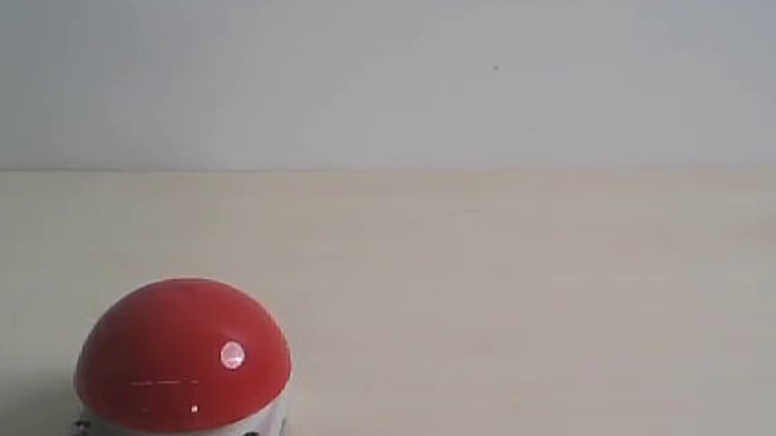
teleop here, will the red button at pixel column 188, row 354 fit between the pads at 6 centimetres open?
no

